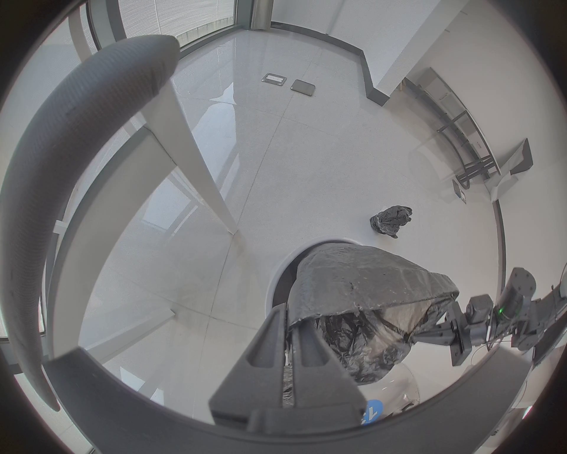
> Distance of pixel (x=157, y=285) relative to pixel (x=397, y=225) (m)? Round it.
0.78 metres
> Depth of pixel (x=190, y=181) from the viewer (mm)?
133 millimetres
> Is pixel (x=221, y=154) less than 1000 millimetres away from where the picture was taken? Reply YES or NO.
YES
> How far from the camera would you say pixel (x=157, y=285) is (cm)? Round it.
37 centimetres
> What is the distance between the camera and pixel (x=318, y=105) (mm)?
640 millimetres
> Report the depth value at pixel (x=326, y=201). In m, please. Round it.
0.53 metres
